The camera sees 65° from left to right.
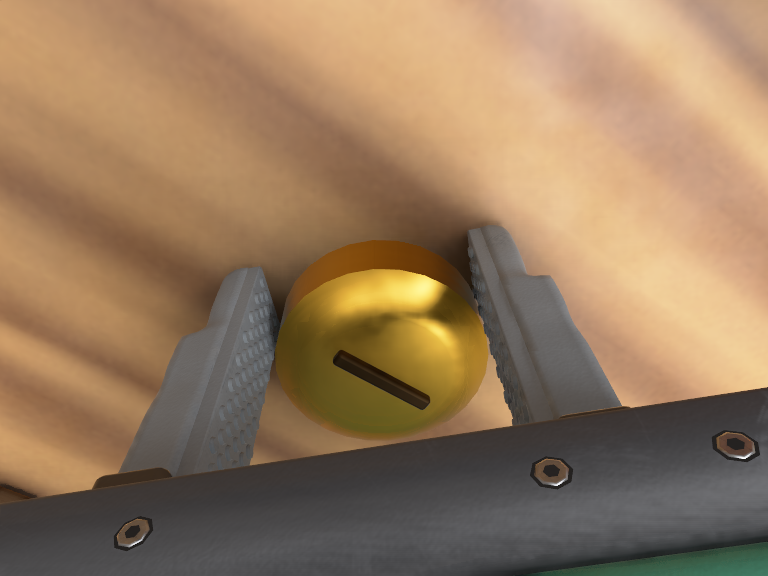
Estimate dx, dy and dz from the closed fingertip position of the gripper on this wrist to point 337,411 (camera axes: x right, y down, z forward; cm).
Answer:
(-0.8, 3.5, -0.5)

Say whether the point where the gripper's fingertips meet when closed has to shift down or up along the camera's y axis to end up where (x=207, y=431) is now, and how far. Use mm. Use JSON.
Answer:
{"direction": "down", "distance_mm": 28}

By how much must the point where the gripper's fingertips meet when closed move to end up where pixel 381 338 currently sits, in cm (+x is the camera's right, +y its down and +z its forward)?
(0.3, 1.5, -1.7)

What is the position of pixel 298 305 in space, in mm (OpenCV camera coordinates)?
(-21, 4, 149)

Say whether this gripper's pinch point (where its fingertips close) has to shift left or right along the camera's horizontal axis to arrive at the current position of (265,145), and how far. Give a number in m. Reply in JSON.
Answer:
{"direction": "left", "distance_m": 0.025}

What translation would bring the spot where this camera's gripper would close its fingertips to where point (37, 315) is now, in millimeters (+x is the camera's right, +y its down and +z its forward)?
(-92, 10, 3)

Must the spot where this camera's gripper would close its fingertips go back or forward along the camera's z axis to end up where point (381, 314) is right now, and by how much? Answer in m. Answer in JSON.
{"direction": "back", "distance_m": 0.020}

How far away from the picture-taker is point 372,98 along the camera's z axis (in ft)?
0.46

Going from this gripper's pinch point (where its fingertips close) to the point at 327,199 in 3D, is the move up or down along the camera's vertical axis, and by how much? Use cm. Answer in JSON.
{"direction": "up", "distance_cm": 2.0}

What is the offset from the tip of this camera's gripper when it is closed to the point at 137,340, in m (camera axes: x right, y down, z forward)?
(-0.067, 0.017, 0.008)

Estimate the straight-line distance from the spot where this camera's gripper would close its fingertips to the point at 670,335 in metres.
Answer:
0.09

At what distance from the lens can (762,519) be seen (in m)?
0.06

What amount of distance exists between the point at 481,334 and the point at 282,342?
0.05 m

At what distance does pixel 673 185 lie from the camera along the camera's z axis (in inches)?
6.05

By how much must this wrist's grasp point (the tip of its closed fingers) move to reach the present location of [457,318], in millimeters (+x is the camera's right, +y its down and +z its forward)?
(22, 10, -15)

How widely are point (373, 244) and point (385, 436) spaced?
0.05 m

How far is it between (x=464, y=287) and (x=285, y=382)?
0.05 metres

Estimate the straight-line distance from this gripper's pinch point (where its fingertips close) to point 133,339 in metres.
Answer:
0.07

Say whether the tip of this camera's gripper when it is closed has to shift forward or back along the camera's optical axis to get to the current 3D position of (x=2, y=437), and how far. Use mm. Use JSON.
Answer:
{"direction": "forward", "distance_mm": 25}

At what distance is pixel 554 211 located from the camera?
0.16 meters
